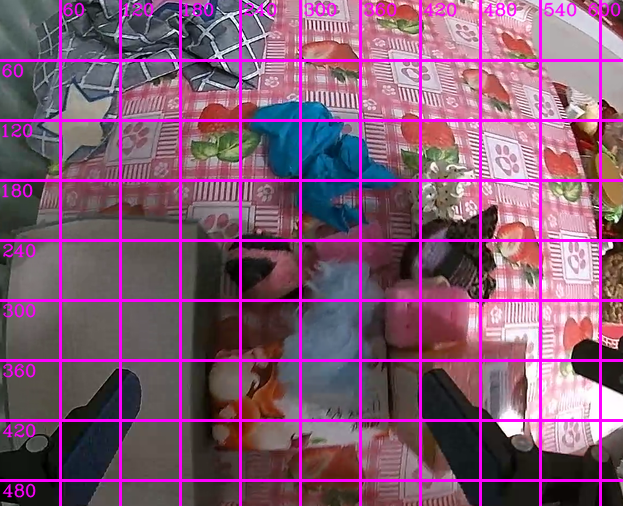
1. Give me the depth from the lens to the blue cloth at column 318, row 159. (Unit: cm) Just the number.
31.6
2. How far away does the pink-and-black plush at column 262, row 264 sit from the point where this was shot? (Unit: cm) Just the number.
28.6
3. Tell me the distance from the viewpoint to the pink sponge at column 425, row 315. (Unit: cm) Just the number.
24.1
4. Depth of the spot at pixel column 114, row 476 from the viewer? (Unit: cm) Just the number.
19.0
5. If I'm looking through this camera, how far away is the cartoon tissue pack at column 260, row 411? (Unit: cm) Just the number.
24.4
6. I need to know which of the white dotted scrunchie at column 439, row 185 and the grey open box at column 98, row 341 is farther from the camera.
white dotted scrunchie
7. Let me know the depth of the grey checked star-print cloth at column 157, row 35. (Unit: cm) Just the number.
31.3
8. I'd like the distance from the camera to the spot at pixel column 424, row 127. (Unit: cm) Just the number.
38.4
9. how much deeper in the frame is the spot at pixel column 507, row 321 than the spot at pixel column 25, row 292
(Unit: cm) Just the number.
12.7
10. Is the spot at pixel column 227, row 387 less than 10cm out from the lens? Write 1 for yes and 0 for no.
0
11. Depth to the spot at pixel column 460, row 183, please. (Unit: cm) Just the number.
31.3
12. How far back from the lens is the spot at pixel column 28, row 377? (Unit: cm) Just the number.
20.3
